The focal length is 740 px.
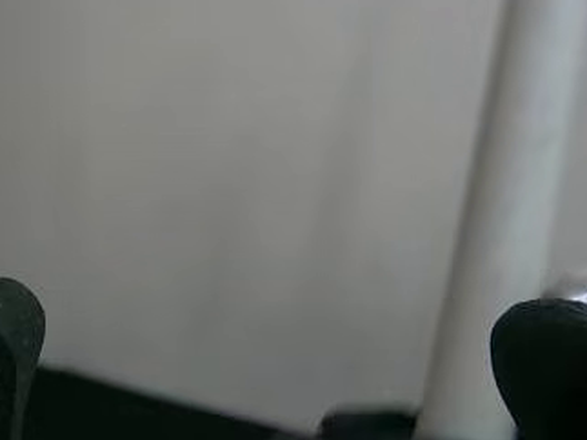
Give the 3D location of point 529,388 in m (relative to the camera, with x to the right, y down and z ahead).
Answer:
(0.029, 0.021, 0.095)

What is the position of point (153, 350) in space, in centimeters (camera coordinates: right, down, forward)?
(-15.0, 13.9, 78.8)

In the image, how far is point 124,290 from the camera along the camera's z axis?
792mm

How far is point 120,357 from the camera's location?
0.80 metres

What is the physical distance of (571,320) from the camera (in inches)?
3.42

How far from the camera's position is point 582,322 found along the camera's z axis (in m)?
0.09

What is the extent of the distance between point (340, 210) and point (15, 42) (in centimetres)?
40.8

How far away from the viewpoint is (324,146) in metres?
0.70

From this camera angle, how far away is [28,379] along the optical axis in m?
0.09

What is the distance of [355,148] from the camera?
27.12 inches

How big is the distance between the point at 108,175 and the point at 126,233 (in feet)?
0.21

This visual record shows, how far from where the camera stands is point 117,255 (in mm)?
791

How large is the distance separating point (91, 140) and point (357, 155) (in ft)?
0.96

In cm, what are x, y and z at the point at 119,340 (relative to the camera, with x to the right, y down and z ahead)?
(-19.0, 13.2, 80.0)

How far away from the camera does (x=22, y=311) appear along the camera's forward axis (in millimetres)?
88
